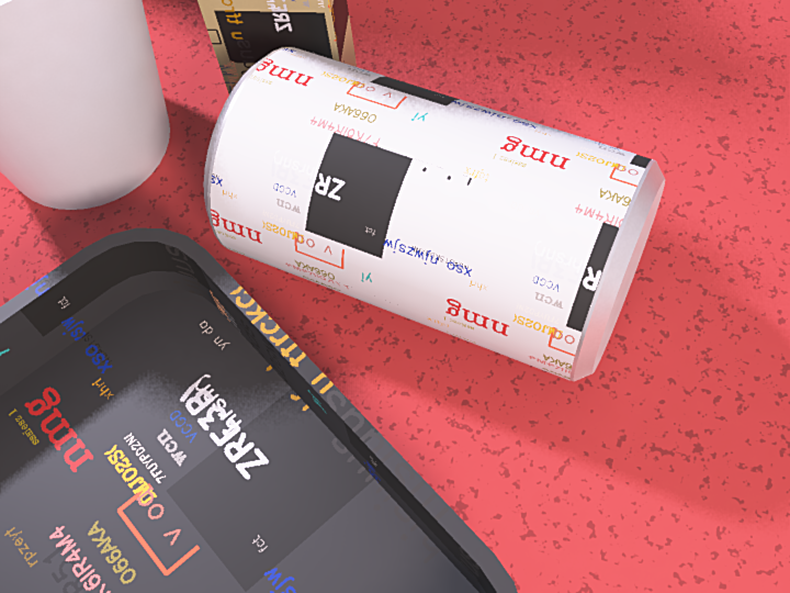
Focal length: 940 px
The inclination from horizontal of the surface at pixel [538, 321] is 67 deg.
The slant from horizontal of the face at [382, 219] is 45 deg.
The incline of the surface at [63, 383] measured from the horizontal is 0 deg.
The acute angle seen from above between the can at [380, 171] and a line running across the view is 25 deg.
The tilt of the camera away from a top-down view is 29 deg.
